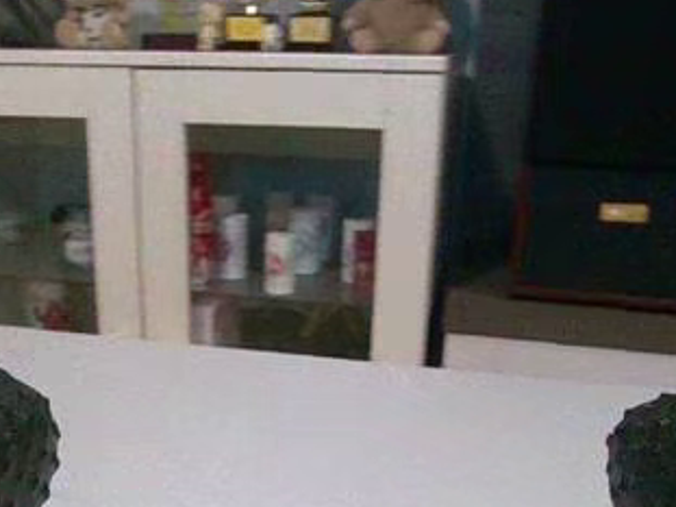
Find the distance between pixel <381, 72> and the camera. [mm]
The camera is 961 mm from pixel <381, 72>.
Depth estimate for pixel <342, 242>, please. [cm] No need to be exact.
109 cm, roughly.
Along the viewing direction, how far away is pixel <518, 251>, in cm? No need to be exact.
The camera is 101 cm from pixel <518, 251>.
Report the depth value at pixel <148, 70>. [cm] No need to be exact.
Around 101 cm.
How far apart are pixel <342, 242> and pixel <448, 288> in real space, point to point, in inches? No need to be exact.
I get 6 in.
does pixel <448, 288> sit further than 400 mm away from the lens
Yes.
